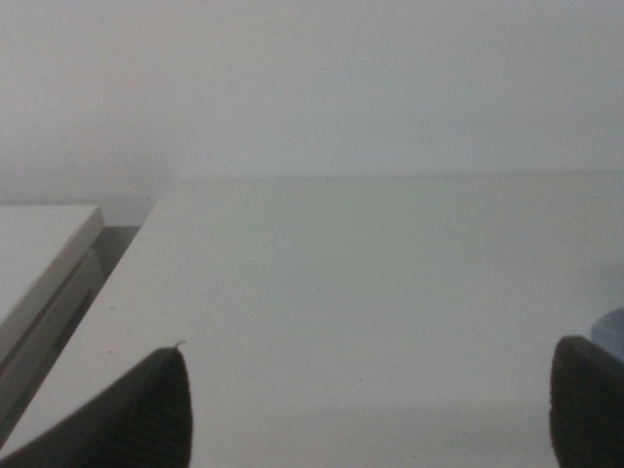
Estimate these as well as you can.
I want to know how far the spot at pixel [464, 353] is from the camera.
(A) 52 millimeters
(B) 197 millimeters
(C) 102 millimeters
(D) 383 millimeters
D
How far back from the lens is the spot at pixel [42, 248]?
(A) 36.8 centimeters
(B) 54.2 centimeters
B
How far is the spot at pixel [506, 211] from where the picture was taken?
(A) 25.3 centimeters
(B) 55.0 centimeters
B
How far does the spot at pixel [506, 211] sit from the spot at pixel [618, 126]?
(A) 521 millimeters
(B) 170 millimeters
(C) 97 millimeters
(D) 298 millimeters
B
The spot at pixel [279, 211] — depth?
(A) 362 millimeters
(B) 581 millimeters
B
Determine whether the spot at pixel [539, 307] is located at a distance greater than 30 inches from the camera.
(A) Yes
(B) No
B
